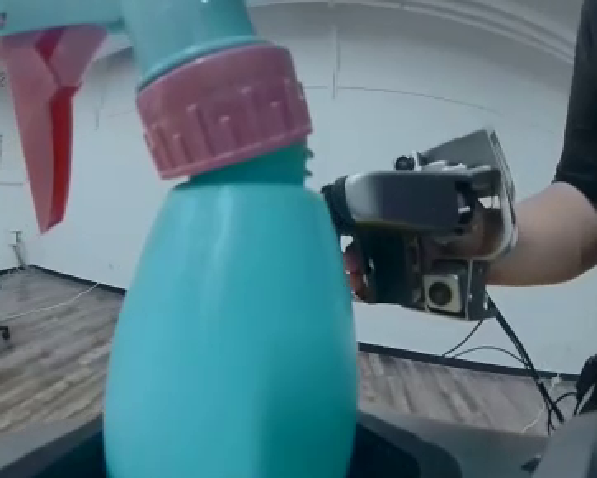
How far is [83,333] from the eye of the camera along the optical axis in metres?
1.491

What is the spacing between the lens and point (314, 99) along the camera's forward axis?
218.2 centimetres

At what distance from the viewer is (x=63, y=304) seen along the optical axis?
187.8cm

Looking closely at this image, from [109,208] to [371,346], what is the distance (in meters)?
3.291

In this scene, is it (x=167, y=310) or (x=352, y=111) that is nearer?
(x=167, y=310)

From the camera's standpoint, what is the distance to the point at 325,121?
2.185 m

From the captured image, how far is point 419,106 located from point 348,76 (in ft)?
2.130

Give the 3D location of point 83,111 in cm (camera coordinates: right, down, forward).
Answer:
(-270.6, -190.2, 241.1)

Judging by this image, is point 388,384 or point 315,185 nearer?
point 388,384

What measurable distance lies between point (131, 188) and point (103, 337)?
1698mm

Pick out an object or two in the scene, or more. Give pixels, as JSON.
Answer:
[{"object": "ribbed pink collar", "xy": [221, 109]}, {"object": "teal egg-shaped plastic spray bottle", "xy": [226, 358]}, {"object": "red trigger", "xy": [47, 112]}]

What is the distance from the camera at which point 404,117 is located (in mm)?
2123

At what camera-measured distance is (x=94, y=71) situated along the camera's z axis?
2.357 metres

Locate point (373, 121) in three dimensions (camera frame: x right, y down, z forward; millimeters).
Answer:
(669, -1005, 2149)

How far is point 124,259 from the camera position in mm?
2469

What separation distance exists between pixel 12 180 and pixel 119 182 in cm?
248.1

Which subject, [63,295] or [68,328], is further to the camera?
[63,295]

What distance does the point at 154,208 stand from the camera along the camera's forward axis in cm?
238.2
